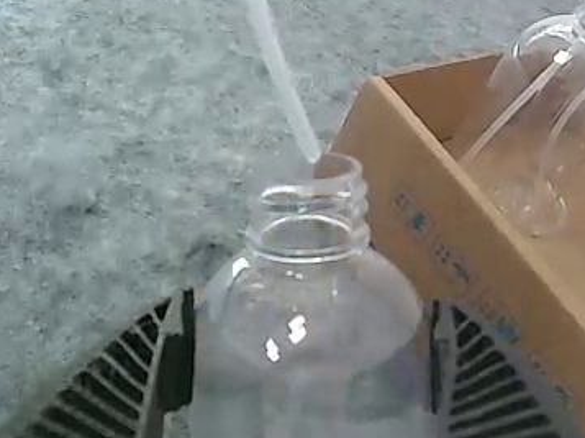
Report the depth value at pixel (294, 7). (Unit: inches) about 13.4 in
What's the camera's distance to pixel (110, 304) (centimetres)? about 22.0 cm
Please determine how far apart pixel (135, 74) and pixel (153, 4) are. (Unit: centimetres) about 4.7 cm
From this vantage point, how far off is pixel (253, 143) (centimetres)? about 27.8 cm
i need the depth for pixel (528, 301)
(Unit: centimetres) about 21.3 cm
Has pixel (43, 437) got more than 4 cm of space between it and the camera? yes
